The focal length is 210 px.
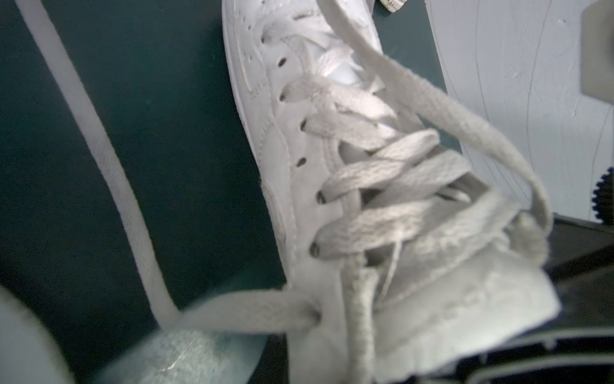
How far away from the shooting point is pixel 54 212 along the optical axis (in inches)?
3.51

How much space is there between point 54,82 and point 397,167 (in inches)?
5.74

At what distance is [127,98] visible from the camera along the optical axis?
10.9 cm

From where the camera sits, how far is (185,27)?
0.423 feet

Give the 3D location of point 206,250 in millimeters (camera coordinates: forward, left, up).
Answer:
(124, 57, -33)

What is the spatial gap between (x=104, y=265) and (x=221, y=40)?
0.14 metres

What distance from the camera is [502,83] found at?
0.40 metres

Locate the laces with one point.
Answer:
(382,186)

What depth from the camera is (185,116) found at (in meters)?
0.12

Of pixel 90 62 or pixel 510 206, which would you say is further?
pixel 90 62

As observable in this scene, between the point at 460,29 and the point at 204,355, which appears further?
the point at 460,29

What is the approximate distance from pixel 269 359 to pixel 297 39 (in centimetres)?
11.2

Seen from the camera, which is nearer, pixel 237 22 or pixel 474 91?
pixel 237 22

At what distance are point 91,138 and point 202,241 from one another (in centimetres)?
6.8

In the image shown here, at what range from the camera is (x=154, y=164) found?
0.11m

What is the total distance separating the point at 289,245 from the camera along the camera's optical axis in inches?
3.00

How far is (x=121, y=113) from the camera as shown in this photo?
107 mm

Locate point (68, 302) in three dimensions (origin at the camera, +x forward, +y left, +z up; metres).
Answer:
(0.088, 0.098, -0.044)
